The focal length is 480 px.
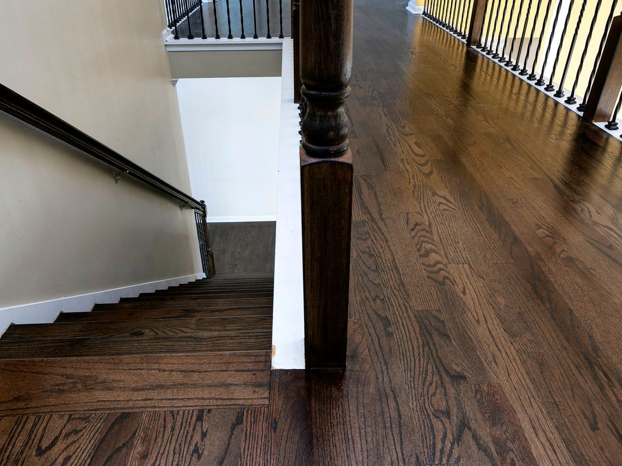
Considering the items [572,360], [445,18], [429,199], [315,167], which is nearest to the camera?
[315,167]

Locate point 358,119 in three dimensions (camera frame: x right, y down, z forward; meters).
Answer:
(0.22, -0.53, 2.19)

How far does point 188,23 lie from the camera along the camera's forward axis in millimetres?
3911

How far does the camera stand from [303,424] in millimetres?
903

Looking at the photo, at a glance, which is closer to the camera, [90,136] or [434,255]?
[434,255]

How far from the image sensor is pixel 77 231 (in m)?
2.15

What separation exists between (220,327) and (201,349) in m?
0.40

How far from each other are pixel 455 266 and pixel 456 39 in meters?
2.93

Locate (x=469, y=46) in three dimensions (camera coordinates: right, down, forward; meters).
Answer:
(1.13, -1.33, 3.32)

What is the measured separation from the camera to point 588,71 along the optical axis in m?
6.12

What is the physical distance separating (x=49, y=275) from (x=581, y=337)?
6.08 ft

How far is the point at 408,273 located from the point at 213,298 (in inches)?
63.9

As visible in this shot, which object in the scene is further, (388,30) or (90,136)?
(388,30)

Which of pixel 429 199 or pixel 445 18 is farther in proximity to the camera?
pixel 445 18

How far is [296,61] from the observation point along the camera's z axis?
235 centimetres

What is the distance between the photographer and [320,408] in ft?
3.06

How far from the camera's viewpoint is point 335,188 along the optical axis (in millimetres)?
804

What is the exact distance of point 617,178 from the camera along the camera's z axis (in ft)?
5.48

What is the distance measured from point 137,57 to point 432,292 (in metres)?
2.69

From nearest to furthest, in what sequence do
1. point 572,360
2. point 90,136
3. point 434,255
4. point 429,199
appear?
1. point 572,360
2. point 434,255
3. point 429,199
4. point 90,136

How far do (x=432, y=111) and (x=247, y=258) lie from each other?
3655mm

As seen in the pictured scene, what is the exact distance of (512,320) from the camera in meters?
1.13

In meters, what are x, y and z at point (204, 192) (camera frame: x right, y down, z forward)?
(-1.35, -0.53, 6.03)
